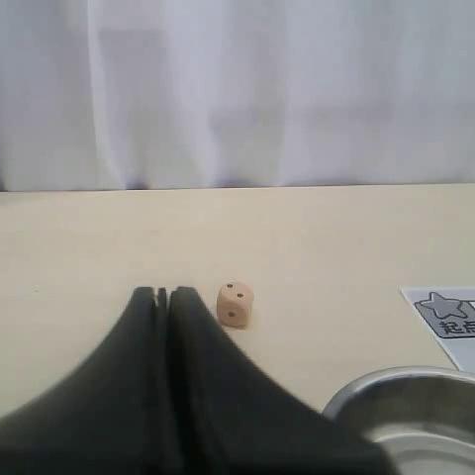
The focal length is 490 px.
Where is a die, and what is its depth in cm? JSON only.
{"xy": [235, 301], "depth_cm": 42.3}
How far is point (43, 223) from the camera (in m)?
0.614
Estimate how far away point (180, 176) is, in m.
0.689
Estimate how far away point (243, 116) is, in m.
0.648
